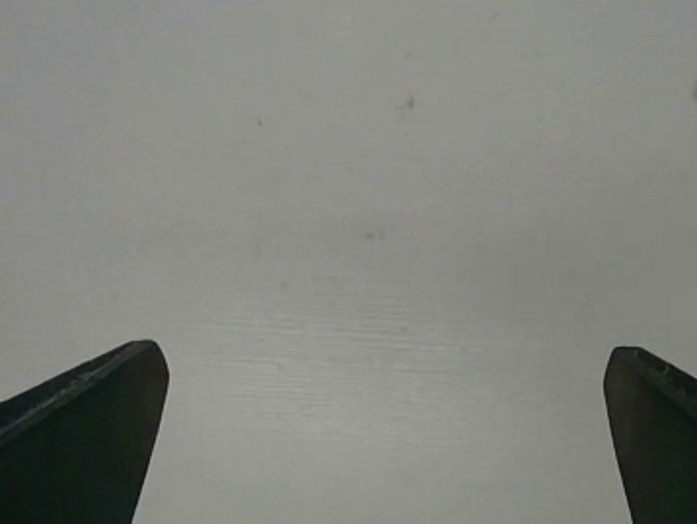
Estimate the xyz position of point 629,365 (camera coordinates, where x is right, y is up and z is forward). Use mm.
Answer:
(50, -18, 132)

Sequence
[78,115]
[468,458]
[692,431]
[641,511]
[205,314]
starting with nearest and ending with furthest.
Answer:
[692,431]
[641,511]
[468,458]
[205,314]
[78,115]

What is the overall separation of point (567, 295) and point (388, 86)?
174 mm

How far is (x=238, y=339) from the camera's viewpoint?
448 mm

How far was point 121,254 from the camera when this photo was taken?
0.464 m

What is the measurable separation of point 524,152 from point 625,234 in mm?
81

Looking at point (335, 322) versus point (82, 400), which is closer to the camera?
point (82, 400)

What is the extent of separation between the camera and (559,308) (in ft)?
1.465

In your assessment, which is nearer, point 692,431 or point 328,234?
point 692,431

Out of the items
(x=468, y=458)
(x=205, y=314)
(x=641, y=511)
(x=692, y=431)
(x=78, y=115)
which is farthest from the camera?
(x=78, y=115)

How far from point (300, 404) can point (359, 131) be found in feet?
0.566

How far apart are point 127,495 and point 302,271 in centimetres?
32.5

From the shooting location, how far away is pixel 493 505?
41.7 cm

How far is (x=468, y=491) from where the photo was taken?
42.0cm

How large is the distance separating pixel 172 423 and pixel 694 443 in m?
0.372

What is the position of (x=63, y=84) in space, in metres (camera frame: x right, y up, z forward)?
(-0.179, 0.112, 0.497)

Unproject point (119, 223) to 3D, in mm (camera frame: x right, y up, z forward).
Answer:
(-136, 23, 470)

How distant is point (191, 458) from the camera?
1.411 feet

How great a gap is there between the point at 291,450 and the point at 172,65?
25.5 cm

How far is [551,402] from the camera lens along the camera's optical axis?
432mm

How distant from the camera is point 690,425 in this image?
0.102m

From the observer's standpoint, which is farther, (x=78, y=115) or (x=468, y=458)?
(x=78, y=115)

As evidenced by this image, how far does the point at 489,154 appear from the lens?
475 millimetres
